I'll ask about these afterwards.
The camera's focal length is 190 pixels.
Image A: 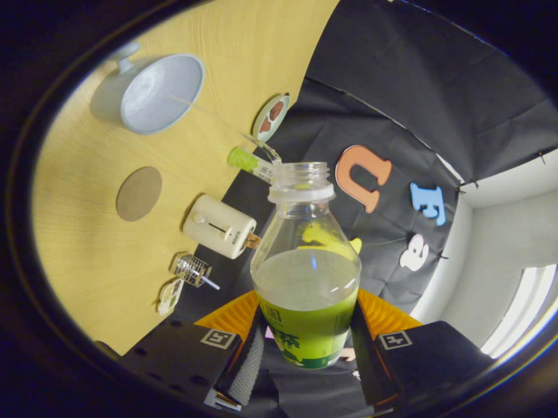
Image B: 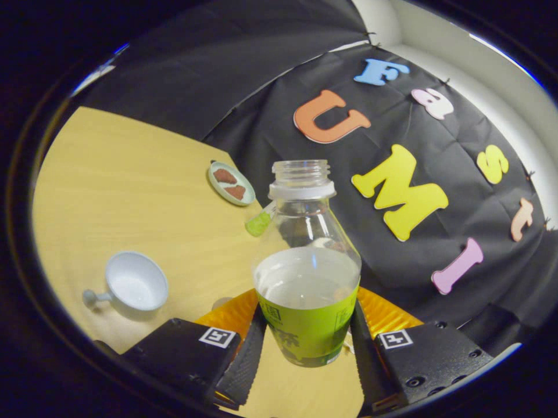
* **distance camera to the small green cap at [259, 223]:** 55.4 centimetres.
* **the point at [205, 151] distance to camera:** 71.7 centimetres.
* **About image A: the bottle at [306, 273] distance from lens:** 9.0 centimetres.
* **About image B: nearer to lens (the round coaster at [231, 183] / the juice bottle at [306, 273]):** The juice bottle.
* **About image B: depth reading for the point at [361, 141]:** 67.4 centimetres.
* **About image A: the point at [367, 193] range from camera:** 82.1 centimetres.
